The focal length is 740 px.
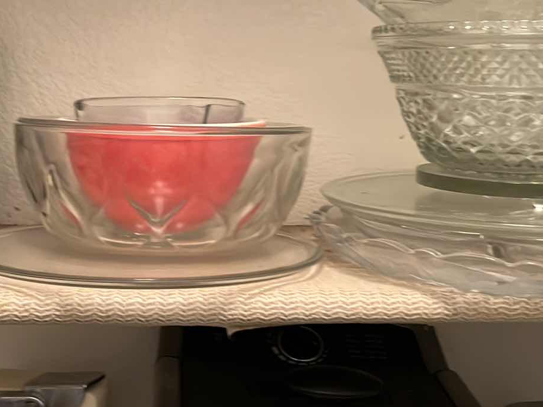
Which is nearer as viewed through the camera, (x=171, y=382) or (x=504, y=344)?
(x=171, y=382)

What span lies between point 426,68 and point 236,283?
24cm

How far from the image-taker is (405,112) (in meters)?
0.67

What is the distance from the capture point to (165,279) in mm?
533

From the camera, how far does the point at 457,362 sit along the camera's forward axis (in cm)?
90

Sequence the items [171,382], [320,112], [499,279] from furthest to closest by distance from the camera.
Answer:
[320,112]
[171,382]
[499,279]

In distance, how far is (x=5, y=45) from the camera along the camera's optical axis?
0.76 m

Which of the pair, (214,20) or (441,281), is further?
(214,20)

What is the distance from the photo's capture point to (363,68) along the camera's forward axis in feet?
2.72

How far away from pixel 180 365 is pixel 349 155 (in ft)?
0.96

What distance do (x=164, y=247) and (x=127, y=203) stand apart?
0.05 m

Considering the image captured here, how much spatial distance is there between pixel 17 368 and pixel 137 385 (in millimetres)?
137

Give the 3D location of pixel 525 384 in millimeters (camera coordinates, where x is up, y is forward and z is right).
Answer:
(-209, 917, 290)

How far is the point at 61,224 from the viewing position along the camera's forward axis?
0.59 m

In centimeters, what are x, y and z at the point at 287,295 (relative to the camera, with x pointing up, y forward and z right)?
(-7, 55, 1)

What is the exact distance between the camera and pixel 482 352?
90 cm

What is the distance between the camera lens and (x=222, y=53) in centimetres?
80

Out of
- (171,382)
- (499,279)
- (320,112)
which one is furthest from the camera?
(320,112)

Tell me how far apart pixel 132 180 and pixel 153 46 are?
0.28 metres

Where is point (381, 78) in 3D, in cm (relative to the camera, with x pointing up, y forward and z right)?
(14, 83, 12)

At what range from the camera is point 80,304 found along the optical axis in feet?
1.68

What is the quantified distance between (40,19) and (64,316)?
384 mm

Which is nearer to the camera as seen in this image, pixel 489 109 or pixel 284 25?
pixel 489 109
